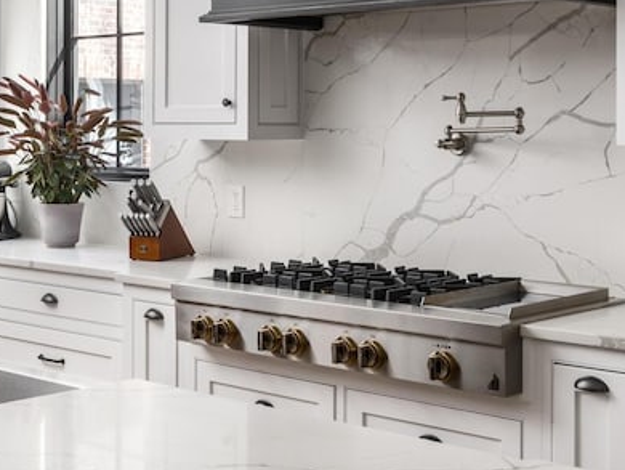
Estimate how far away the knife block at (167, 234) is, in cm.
427.0
